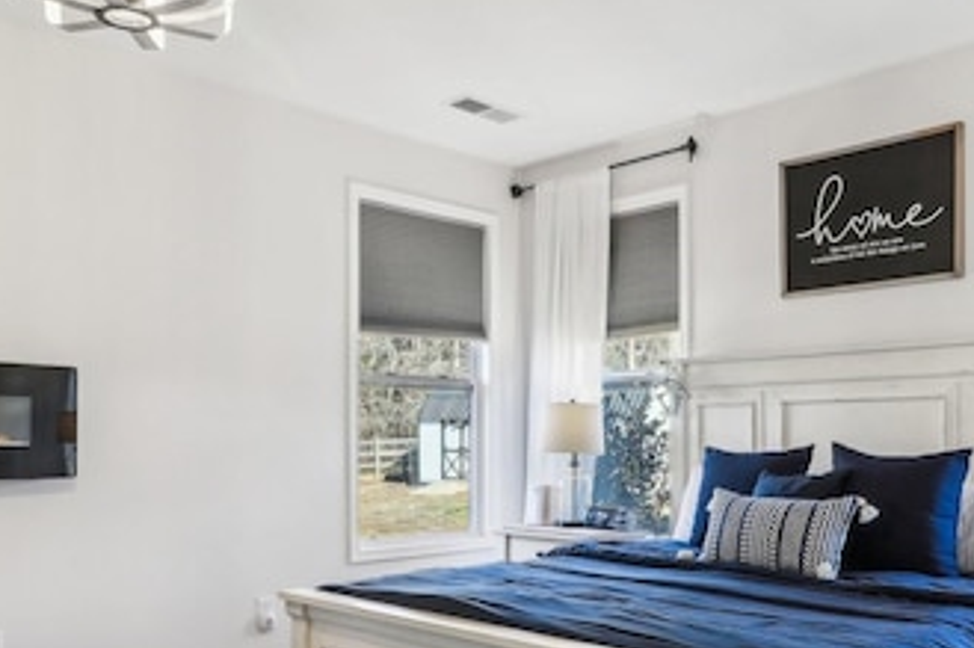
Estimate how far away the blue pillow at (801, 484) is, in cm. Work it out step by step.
Edge pixels: (754, 488), (849, 483)
Actual size ≈ 33.5 cm
Size in pixels = sqrt((849 - 754)^2 + (488 - 483)^2) = 95 px
Focal length ≈ 980 px
Distance from the camera = focal length * actual size / size in pixels = 980 * 33.5 / 95 = 345.6 cm
